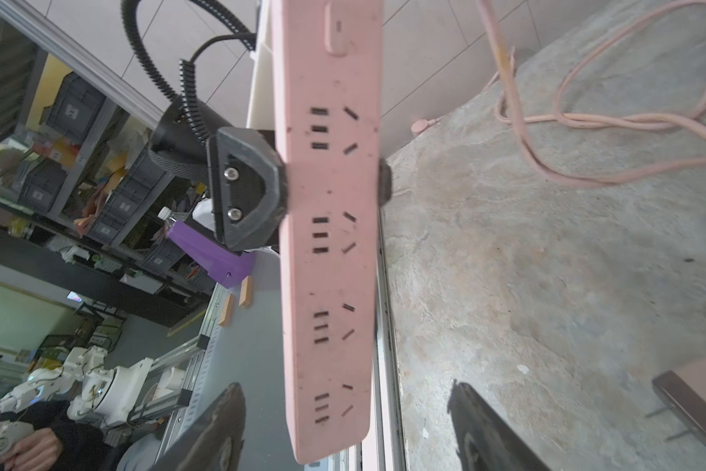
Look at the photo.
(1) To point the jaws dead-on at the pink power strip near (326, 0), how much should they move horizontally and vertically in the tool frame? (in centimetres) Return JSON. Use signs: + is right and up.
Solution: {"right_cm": -0.9, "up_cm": 11.5}
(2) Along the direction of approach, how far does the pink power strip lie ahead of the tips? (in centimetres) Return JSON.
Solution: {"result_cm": 7.5}
